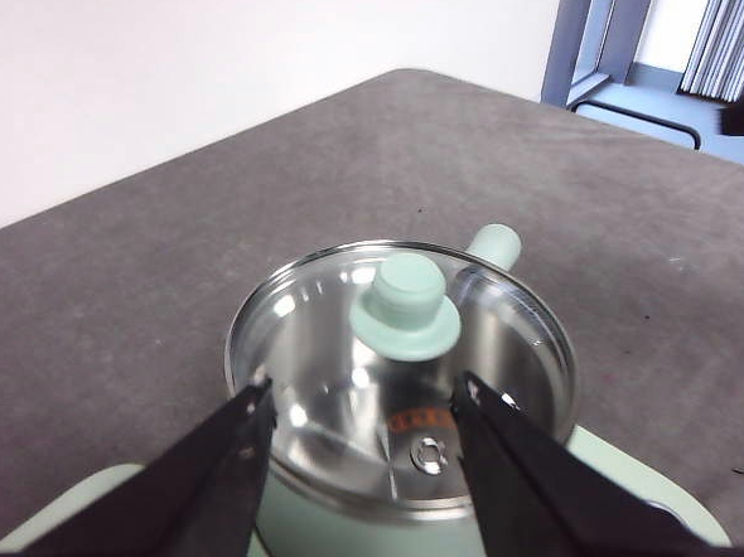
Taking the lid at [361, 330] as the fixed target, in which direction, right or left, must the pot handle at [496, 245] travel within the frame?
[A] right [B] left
B
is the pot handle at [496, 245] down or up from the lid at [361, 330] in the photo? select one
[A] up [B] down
A
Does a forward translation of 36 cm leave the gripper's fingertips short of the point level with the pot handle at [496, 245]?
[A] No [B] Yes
A
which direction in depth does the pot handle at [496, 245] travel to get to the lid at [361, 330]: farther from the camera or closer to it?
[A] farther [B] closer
B
